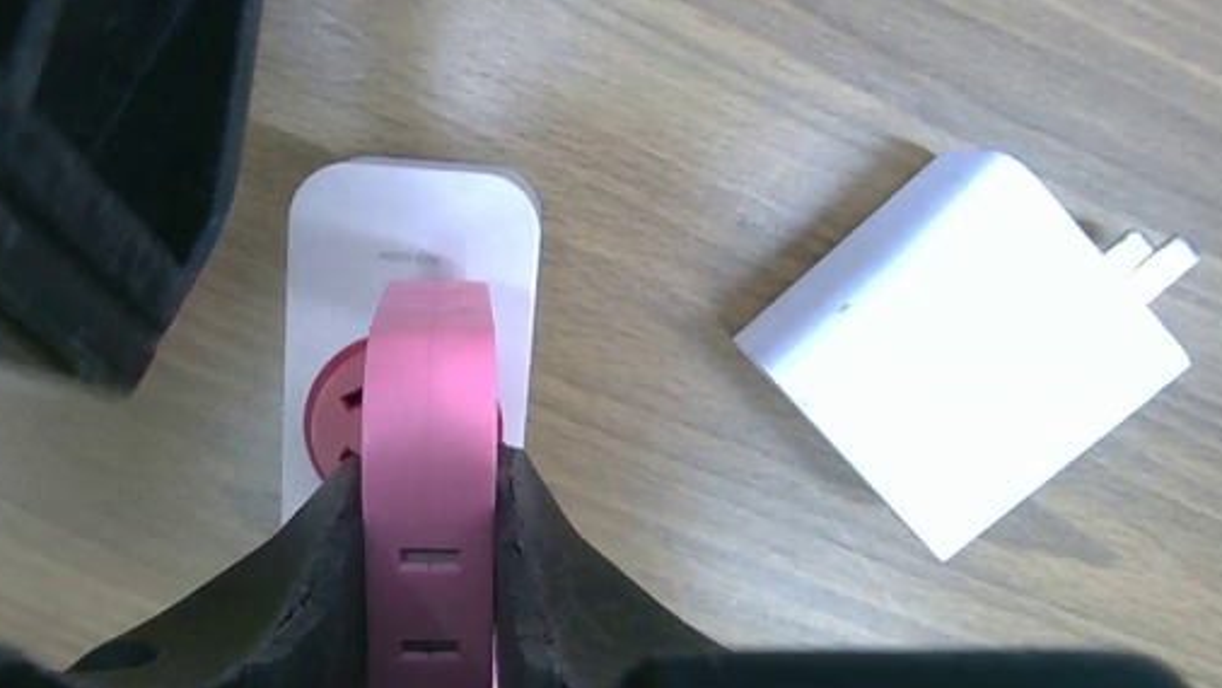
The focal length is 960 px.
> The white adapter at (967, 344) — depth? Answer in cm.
16.8 centimeters
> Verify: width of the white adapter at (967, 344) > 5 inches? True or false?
false
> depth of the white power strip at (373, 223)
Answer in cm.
16.9 centimeters
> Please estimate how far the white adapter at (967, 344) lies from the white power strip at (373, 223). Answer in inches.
4.2 inches
